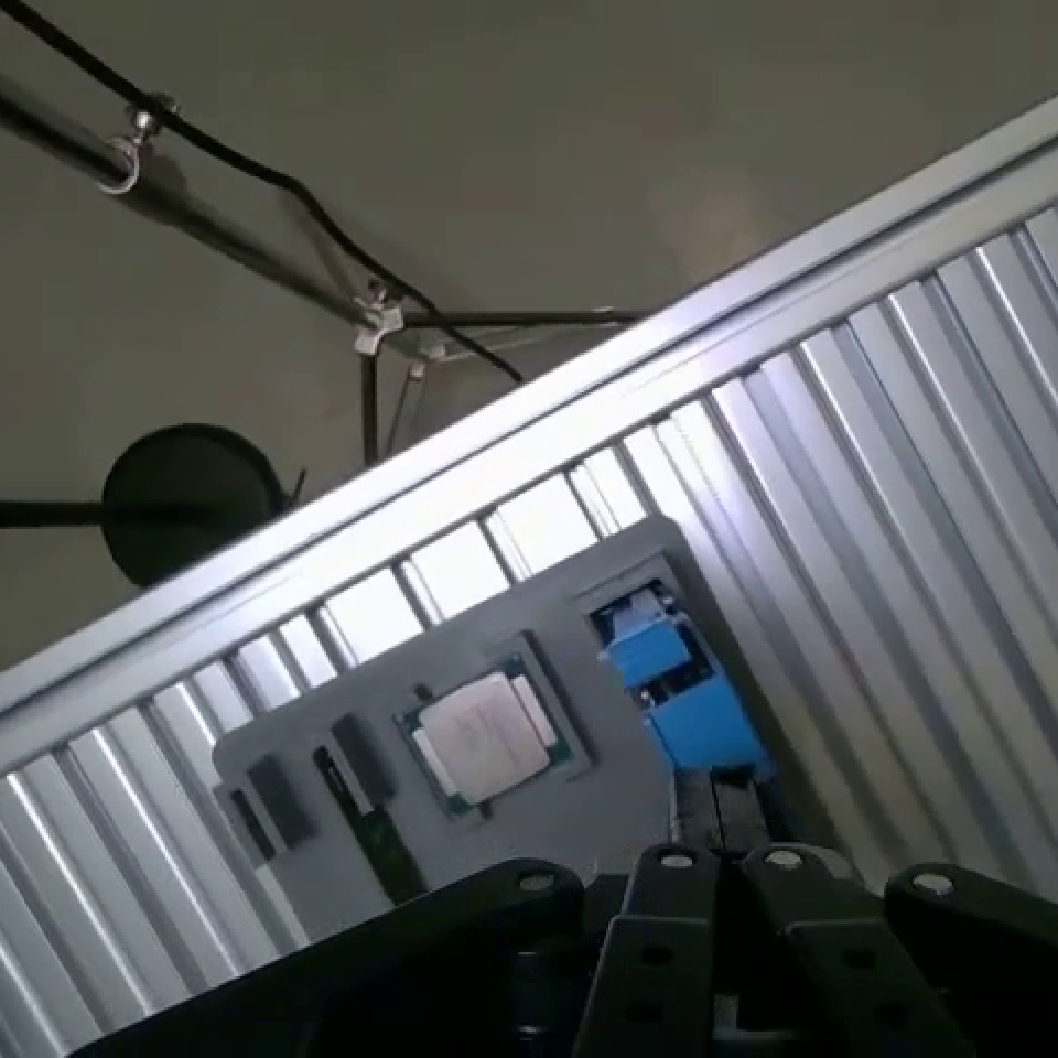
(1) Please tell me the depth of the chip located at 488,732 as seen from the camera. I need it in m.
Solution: 0.333m.
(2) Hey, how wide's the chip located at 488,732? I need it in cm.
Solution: 5.0cm.
